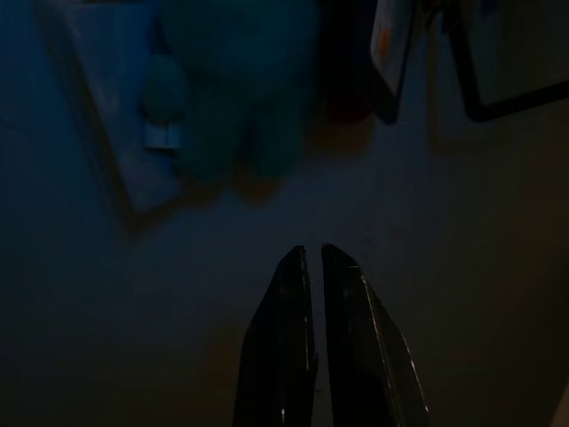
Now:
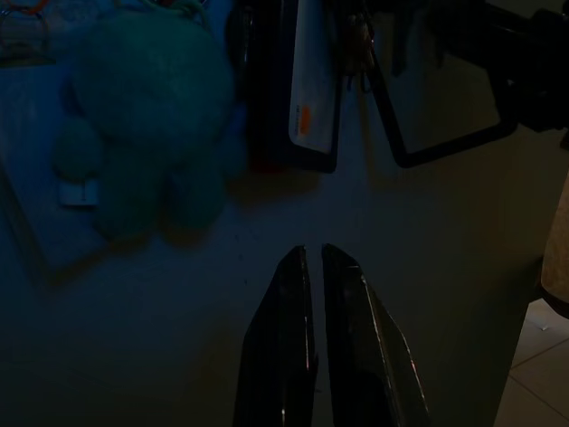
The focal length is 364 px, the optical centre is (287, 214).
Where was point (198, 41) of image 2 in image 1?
out of view
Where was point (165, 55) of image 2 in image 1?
out of view
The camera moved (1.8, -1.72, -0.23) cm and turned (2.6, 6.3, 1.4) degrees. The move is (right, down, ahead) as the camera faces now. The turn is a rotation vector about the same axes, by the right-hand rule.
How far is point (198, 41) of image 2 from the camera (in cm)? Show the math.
Same point in image 1: out of view, so can't triangulate
Estimated depth ≈ 14.8 cm
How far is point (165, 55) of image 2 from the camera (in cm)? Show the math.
Same point in image 1: out of view, so can't triangulate
Estimated depth ≈ 14.0 cm
